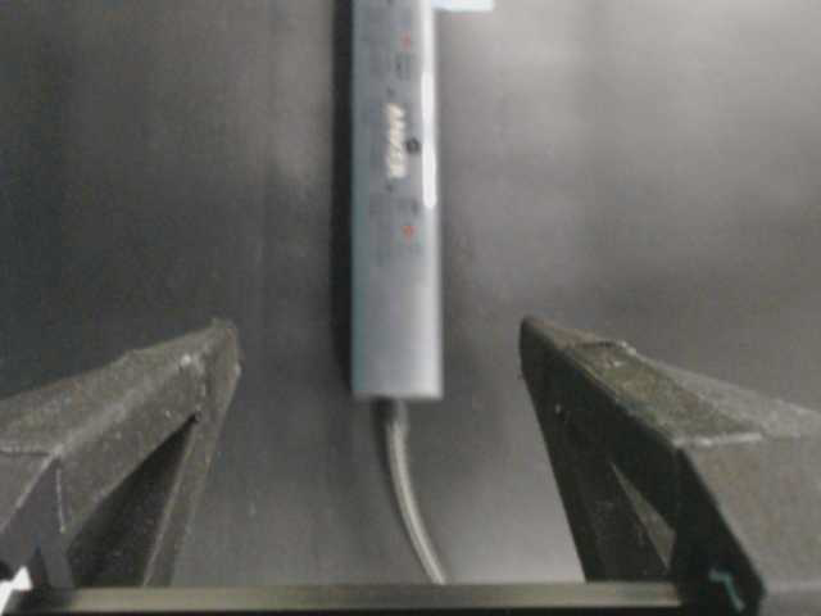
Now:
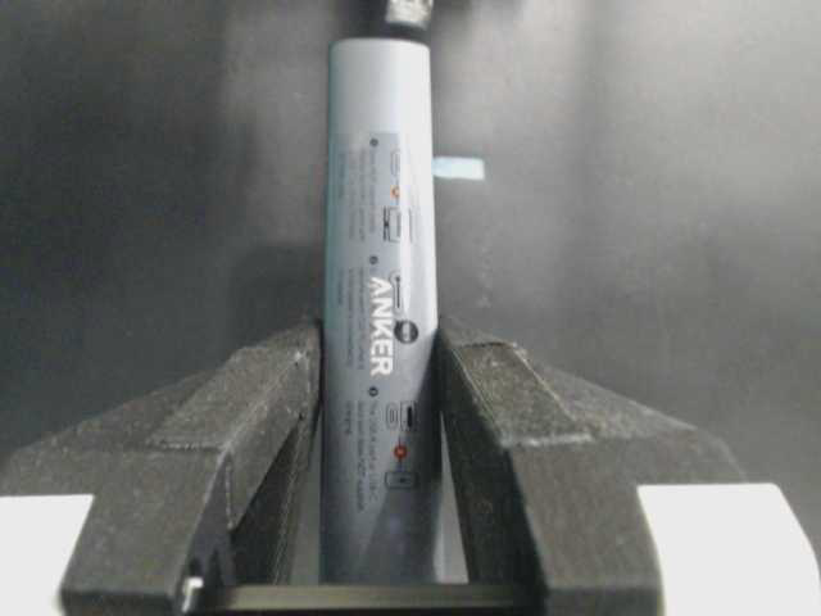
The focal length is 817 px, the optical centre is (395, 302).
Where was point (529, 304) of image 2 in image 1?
[552, 144]
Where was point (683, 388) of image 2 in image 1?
[711, 218]
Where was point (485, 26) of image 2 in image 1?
out of view
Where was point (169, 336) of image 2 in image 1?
[205, 188]
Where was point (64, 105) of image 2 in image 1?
out of view
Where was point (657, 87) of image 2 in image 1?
out of view
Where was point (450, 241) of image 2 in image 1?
[472, 88]
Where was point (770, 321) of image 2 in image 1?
[794, 150]
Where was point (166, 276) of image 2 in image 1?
[198, 133]
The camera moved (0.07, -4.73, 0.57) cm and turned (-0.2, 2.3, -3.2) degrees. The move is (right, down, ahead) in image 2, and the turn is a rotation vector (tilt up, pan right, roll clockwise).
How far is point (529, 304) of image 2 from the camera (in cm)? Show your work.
Match in image 1: (552, 144)
Lens distortion: small
With the camera's turn undone = (552, 144) rotated by (0.2, -2.3, 3.2) degrees = (527, 150)
Shift in y = 150 - 304 = -154 px
Pixels from centre = 150 - 302 = -152 px
Depth = (focal length * move down - pixels from centre * move ahead) / shift = (817 * (-4.73) - (-152) * 0.57) / (-154) = (-3864.41 - (-86.64)) / (-154) = -3777.77 / (-154) = 24.5 cm
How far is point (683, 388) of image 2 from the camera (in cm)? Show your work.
Match in image 1: (711, 218)
Lens distortion: small
With the camera's turn undone = (711, 218) rotated by (0.2, -2.3, 3.2) degrees = (678, 233)
Shift in y = 233 - 388 = -155 px
Pixels from centre = 233 - 302 = -69 px
Depth = (focal length * move down - pixels from centre * move ahead) / shift = (817 * (-4.73) - (-69) * 0.57) / (-155) = (-3864.41 - (-39.33)) / (-155) = -3825.08 / (-155) = 24.7 cm
